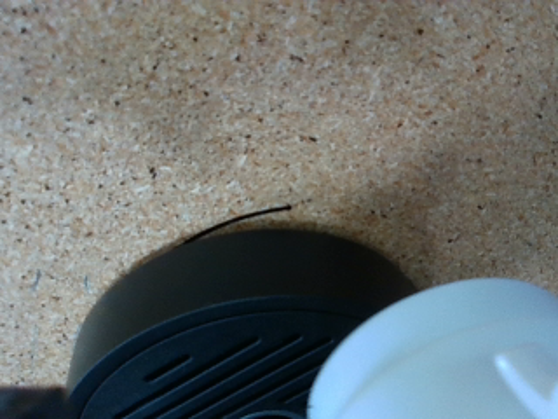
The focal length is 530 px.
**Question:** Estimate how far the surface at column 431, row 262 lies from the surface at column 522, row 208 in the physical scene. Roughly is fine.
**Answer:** 3 cm.

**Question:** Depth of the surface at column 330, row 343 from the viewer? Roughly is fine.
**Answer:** 14 cm.

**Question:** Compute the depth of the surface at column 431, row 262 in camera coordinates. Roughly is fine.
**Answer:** 17 cm.

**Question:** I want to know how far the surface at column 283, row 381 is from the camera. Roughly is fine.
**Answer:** 15 cm.

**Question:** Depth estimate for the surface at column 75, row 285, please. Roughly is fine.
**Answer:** 15 cm.

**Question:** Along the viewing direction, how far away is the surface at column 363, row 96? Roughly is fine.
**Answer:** 13 cm.

